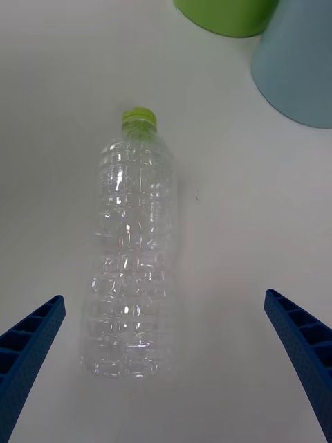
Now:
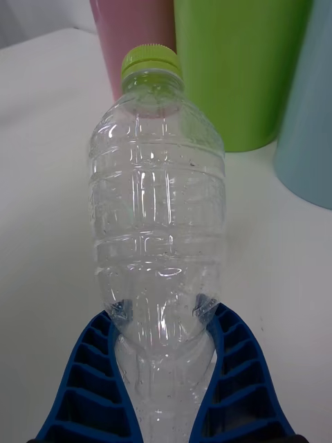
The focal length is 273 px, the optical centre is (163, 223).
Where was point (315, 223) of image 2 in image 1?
[269, 125]
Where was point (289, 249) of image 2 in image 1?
[239, 141]
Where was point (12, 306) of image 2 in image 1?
out of view
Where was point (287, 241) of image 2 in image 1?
[240, 134]
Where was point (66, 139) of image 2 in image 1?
out of view
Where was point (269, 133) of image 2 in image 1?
[258, 21]
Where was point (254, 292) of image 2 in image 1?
[199, 169]
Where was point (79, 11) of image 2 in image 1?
out of view
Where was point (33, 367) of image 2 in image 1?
out of view
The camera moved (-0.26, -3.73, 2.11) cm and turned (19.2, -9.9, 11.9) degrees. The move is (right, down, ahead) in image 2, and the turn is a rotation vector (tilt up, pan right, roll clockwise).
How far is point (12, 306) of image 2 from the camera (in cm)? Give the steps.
Match in image 1: out of view, so can't triangulate
Depth ≈ 25.6 cm
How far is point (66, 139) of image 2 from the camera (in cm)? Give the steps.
Match in image 1: out of view, so can't triangulate
Depth ≈ 43.2 cm
